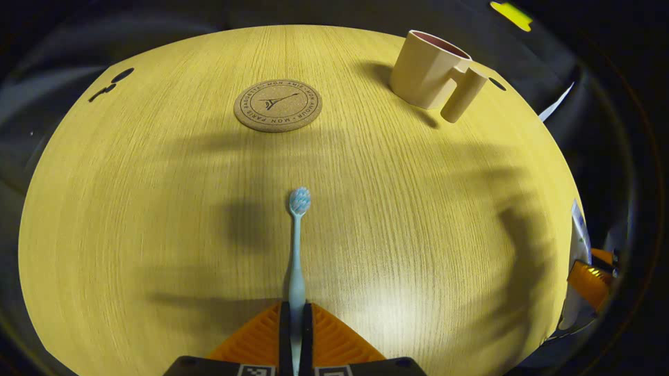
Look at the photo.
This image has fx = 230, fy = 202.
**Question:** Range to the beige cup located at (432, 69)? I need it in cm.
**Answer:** 19.3

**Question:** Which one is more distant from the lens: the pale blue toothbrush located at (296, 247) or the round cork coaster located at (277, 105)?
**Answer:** round cork coaster

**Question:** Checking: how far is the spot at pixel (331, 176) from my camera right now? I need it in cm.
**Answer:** 19.0

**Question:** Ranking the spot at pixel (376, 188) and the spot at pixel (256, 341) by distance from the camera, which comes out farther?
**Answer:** spot at pixel (376, 188)

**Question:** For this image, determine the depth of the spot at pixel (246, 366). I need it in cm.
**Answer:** 5.1

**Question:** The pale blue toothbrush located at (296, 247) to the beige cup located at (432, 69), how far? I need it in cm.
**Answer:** 24.1

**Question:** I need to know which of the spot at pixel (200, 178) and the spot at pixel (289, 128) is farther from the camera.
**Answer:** spot at pixel (289, 128)

